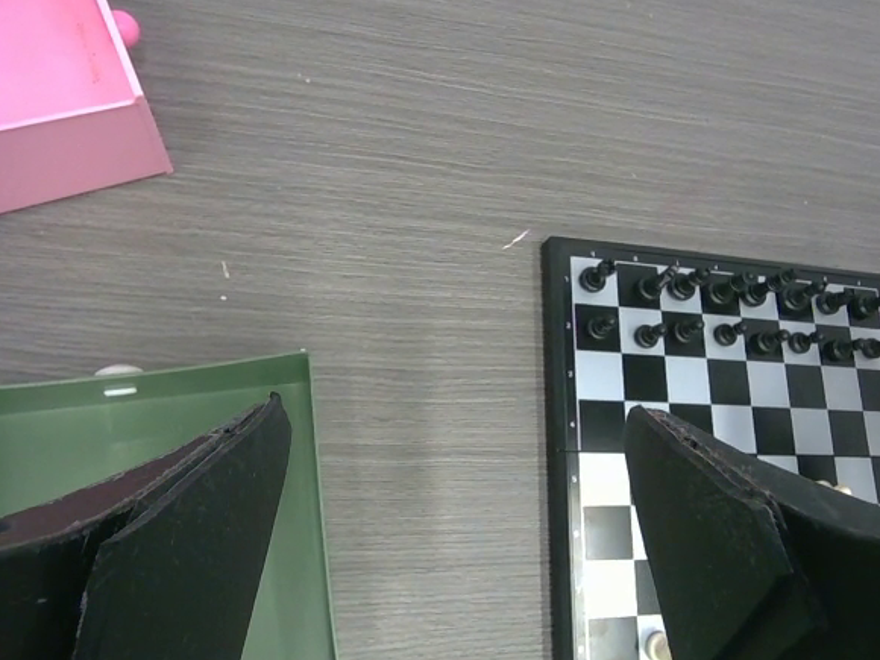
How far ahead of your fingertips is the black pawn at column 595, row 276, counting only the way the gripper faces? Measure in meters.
Close to 0.199m.
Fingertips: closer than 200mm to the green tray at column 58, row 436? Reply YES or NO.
NO
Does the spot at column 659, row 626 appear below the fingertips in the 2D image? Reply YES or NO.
YES.
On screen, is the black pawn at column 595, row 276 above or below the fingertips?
In the photo, the black pawn at column 595, row 276 is above the fingertips.
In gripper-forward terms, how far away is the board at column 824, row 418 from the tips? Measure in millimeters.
Something like 145mm.
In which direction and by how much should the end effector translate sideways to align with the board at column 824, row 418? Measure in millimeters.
That's 250mm to the right.
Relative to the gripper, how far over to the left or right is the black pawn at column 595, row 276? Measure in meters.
Around 0.083m to the right.
